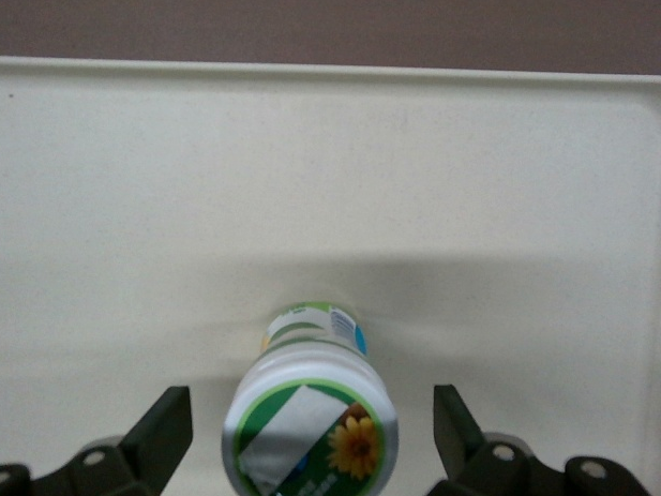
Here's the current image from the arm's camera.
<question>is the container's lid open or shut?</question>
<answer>shut</answer>
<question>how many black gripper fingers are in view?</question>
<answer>two</answer>
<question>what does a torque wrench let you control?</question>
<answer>how tightly a fastener is turned</answer>
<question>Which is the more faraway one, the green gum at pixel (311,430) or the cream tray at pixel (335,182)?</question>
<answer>The cream tray</answer>
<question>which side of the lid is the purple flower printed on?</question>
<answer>the flower is yellow-orange, not purple; it's on the right</answer>
